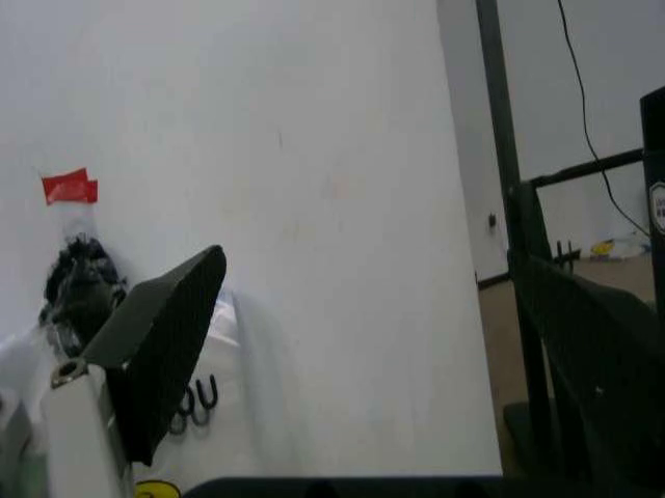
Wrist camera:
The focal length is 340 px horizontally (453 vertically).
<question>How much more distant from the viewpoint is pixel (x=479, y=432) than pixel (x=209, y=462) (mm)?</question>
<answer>87 millimeters.</answer>
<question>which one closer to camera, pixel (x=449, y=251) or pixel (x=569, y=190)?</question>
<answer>Pixel (x=449, y=251).</answer>
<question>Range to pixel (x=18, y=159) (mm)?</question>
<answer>395 millimeters.</answer>
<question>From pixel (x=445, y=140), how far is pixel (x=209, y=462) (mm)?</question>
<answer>436 millimeters.</answer>
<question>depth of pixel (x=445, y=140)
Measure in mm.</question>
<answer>469 millimeters.</answer>
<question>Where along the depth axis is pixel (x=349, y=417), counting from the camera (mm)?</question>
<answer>455 millimeters.</answer>
